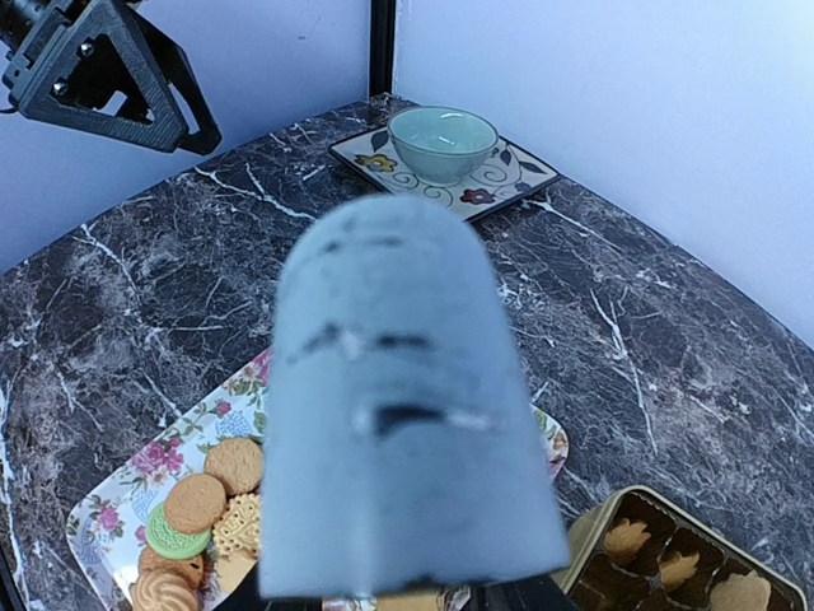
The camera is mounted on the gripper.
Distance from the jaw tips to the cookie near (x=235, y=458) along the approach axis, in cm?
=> 12.9 cm
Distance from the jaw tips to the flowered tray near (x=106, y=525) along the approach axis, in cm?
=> 7.4 cm
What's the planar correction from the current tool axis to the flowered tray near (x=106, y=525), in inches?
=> left: 7.6 in / down: 5.5 in
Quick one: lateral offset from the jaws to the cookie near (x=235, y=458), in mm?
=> left: 105 mm
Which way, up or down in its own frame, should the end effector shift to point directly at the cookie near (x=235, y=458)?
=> down
